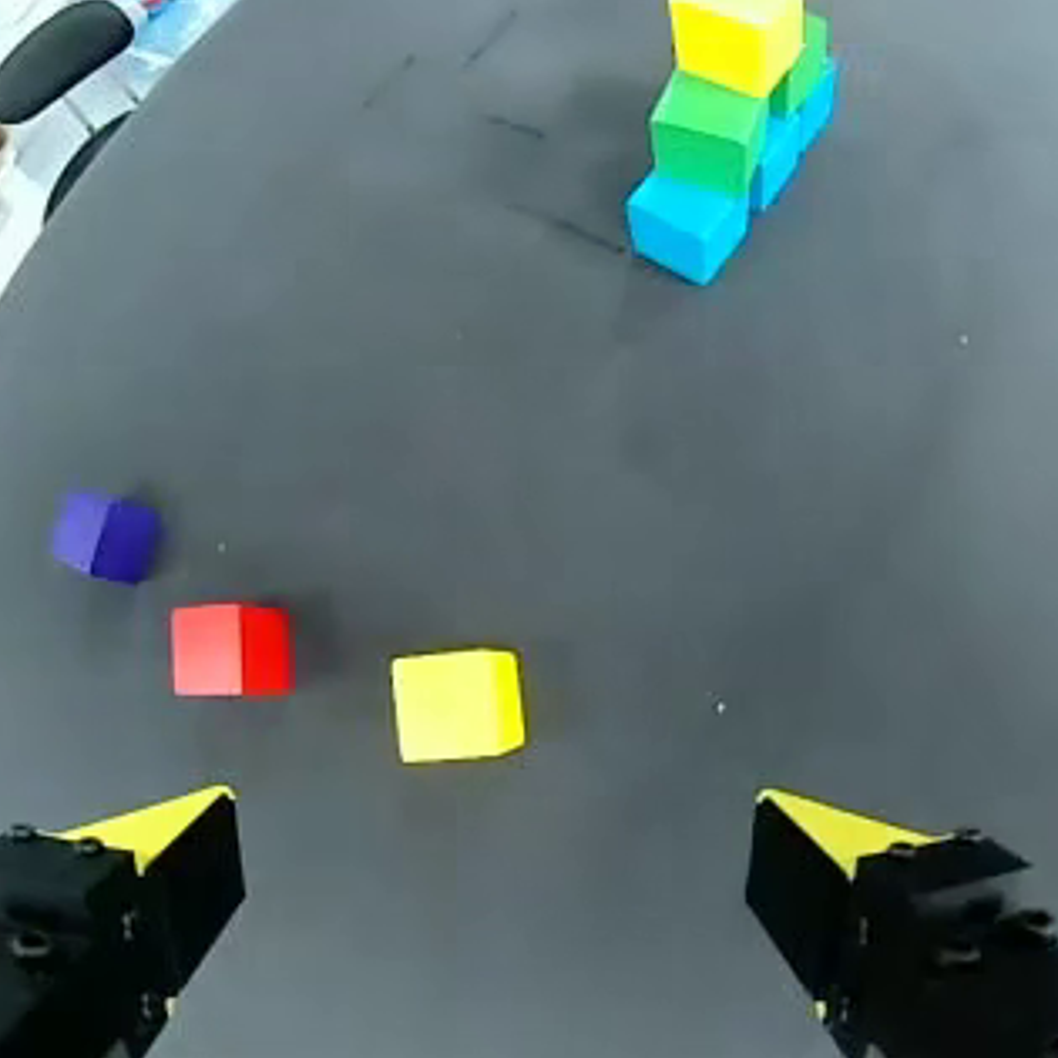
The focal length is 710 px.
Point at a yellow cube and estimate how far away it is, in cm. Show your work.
Pixel: (461, 696)
Opposite edges: (454, 654), (462, 758)
Apparent size = sqrt((462 - 454)^2 + (758 - 654)^2) = 104 px
Actual size ≈ 2.9 cm
Depth = focal length * actual size / apparent size = 710 * 2.9 / 104 = 19.8 cm
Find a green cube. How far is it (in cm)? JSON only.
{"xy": [707, 125], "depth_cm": 17.5}
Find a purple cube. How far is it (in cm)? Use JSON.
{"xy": [102, 535], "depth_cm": 24.5}
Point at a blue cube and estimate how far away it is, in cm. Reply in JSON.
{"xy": [683, 226], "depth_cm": 20.2}
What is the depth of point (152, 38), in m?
0.941
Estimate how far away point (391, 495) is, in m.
0.243
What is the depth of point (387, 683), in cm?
23.2
